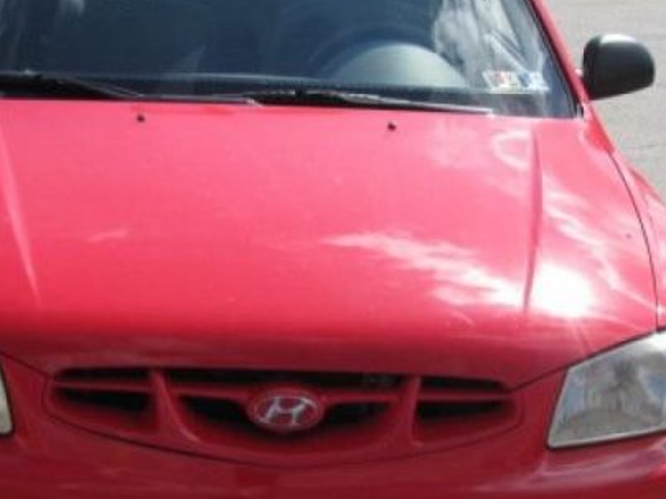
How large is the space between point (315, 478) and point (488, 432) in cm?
34

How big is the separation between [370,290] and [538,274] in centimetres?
38

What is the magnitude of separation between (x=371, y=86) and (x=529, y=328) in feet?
4.43

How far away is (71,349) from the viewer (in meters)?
3.20

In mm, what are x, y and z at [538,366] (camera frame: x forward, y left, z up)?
(3308, -381, -218)

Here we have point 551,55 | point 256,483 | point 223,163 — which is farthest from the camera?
point 551,55

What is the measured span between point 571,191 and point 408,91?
0.69 m

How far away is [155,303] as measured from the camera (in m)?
3.28

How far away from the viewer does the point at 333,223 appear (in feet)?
12.1

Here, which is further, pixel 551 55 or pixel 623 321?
pixel 551 55

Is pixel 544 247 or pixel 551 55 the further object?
pixel 551 55

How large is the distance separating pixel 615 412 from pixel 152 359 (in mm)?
888

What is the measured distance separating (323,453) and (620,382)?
2.00ft

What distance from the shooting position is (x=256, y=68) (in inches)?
182

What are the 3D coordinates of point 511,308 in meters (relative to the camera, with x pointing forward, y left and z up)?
(3.39, -0.34, -0.11)

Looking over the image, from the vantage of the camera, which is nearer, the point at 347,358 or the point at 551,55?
the point at 347,358

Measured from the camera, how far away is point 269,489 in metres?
3.15

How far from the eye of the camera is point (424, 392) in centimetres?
326

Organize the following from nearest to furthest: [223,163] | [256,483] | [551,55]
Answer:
1. [256,483]
2. [223,163]
3. [551,55]

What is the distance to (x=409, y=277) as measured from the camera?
136 inches

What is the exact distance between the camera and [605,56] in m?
5.14

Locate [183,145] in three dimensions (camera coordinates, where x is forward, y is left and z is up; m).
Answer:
(4.08, 0.35, 0.24)

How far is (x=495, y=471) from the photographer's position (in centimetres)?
322
